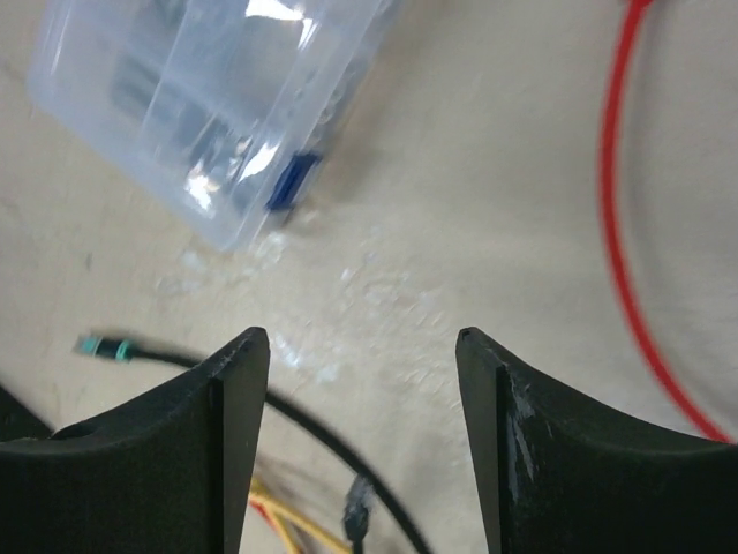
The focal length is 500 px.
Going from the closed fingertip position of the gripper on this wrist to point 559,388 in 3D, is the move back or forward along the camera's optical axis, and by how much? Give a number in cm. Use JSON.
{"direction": "back", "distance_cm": 5.2}

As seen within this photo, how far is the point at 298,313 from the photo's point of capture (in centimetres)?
25.9

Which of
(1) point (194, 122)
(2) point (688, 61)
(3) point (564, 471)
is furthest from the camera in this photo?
(1) point (194, 122)

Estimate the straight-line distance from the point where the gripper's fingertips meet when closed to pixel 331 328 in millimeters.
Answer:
108

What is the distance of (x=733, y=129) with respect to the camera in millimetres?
180

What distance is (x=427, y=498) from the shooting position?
0.256 m

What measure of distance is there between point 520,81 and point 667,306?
107 millimetres

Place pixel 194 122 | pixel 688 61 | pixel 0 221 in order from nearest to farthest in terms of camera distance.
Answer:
pixel 688 61
pixel 194 122
pixel 0 221

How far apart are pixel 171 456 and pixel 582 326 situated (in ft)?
0.603

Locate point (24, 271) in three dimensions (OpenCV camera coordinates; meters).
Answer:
(-0.226, -0.003, 0.325)

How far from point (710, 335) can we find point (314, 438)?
191 mm

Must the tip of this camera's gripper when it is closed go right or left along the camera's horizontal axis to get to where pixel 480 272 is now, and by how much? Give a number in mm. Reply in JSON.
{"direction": "right", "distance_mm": 51}

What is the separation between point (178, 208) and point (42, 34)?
9.7cm

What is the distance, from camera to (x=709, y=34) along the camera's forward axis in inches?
6.94

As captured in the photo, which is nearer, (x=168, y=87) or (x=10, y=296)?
(x=168, y=87)

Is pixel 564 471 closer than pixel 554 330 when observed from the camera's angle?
Yes

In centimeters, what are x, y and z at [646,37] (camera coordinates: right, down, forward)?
(10.2, -8.8, 18.3)

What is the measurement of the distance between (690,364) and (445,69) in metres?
0.156

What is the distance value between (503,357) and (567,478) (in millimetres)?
48

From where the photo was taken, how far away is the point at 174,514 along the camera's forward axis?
7.4 centimetres

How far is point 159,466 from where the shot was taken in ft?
0.226

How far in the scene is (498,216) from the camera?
0.214 m

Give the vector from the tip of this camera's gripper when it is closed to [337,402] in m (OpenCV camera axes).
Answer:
(-0.014, 0.038, 0.115)

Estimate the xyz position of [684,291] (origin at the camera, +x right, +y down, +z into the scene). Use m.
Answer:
(0.124, 0.006, 0.196)

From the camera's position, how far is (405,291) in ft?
0.775

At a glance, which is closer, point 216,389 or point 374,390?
point 216,389

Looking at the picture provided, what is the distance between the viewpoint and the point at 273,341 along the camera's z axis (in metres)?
0.268
